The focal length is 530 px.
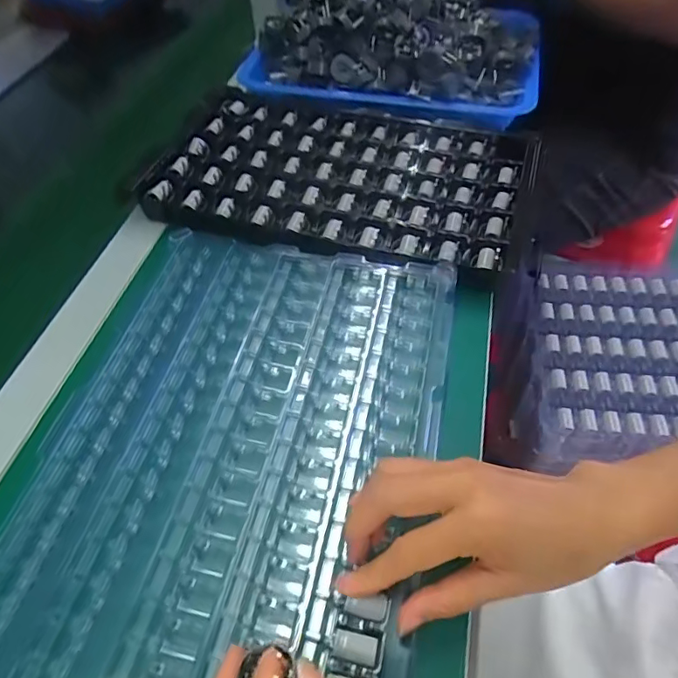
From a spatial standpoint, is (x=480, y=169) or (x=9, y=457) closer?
(x=9, y=457)

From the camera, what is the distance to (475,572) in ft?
0.833

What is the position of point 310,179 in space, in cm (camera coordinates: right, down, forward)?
(-2.6, -14.7, 48.6)

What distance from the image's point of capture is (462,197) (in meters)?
0.473

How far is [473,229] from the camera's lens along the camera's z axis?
44.3 centimetres

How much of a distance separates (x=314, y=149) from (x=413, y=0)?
0.722 ft

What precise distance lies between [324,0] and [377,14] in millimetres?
62

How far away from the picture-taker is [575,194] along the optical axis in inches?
29.81

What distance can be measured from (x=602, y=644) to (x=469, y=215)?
32.7 centimetres

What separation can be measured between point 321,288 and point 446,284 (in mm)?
95

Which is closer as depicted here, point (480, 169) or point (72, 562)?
point (72, 562)

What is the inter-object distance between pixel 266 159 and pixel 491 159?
0.701 feet

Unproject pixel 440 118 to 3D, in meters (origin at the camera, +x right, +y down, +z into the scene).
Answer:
(0.103, -0.222, 0.530)

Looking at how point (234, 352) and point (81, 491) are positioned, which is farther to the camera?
point (234, 352)

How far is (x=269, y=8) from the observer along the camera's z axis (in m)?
0.704

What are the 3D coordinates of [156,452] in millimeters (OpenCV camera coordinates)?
(-114, 71, 328)

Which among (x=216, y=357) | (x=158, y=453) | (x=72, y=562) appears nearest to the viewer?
(x=72, y=562)

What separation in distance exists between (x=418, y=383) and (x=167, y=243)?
236mm

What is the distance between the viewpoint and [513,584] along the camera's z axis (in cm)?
25.1

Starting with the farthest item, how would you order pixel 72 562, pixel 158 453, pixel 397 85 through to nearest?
pixel 397 85 > pixel 158 453 > pixel 72 562

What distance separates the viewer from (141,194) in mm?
473

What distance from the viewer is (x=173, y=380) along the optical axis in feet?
1.175

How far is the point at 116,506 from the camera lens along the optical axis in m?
0.305
